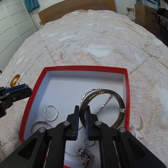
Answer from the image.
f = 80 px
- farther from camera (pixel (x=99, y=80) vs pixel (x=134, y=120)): pixel (x=99, y=80)
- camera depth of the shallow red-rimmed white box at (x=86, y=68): 169 millimetres
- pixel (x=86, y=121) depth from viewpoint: 85 millimetres
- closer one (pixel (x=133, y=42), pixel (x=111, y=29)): pixel (x=133, y=42)
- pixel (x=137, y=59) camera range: 195 millimetres
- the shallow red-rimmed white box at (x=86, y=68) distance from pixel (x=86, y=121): 115 millimetres
